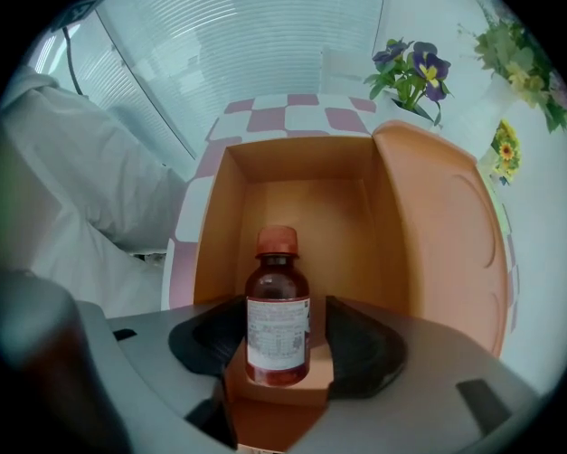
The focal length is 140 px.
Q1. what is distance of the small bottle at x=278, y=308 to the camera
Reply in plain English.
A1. It's 7.0 cm away.

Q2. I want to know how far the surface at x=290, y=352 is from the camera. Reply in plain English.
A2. The depth is 6.3 cm.

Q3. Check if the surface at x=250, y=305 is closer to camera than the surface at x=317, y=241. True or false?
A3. true

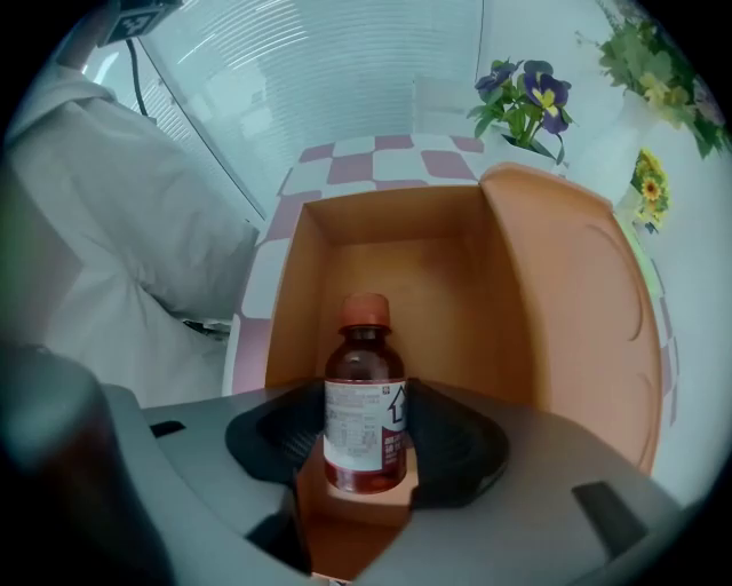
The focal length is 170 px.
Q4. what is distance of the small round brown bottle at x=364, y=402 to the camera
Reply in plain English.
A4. It's 7.5 cm away.

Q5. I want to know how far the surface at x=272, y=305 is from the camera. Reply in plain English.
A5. The depth is 14.5 cm.

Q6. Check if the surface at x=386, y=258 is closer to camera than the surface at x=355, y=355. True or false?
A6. false

